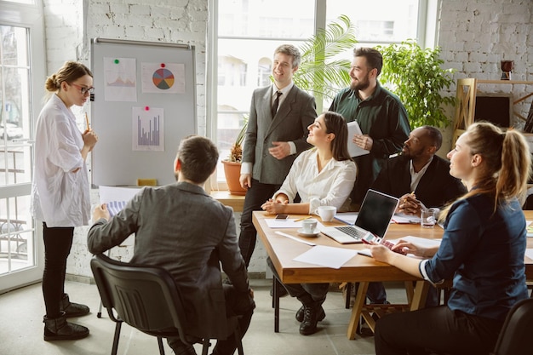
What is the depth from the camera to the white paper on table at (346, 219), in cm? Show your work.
Edges: (334, 217), (357, 217)
Physical span across the line of sight ≈ 12.1 cm
Apparent span = 357 − 334 = 23 px
Focal length ≈ 530 px
Depth = focal length × physical span ÷ apparent span = 530 × 12.1 ÷ 23 = 278.8 cm
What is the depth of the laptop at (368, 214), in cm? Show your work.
Edges: (340, 243), (394, 197)
Physical span across the line of sight ≈ 33.6 cm
Apparent span = √((394 − 340)² + (243 − 197)²) = 71 px
Depth = focal length × physical span ÷ apparent span = 530 × 33.6 ÷ 71 = 250.8 cm
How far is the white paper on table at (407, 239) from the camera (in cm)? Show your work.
Edges: (358, 251), (434, 254)
Physical span across the line of sight ≈ 34.9 cm
Apparent span = √((434 − 358)² + (254 − 251)²) = 76 px
Depth = focal length × physical span ÷ apparent span = 530 × 34.9 ÷ 76 = 243.4 cm
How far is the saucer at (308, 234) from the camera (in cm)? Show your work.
Edges: (297, 232), (320, 233)
Physical span across the line of sight ≈ 10.7 cm
Apparent span = √((320 − 297)² + (233 − 232)²) = 23 px
Depth = focal length × physical span ÷ apparent span = 530 × 10.7 ÷ 23 = 246.6 cm
